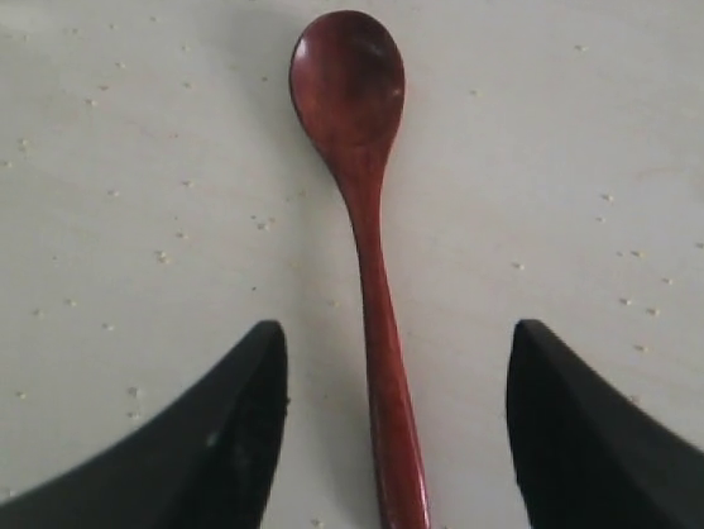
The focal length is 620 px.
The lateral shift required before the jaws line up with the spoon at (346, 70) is 0.017 m to the left.
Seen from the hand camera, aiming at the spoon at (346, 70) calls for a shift up.
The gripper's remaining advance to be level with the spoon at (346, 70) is 0.119 m.
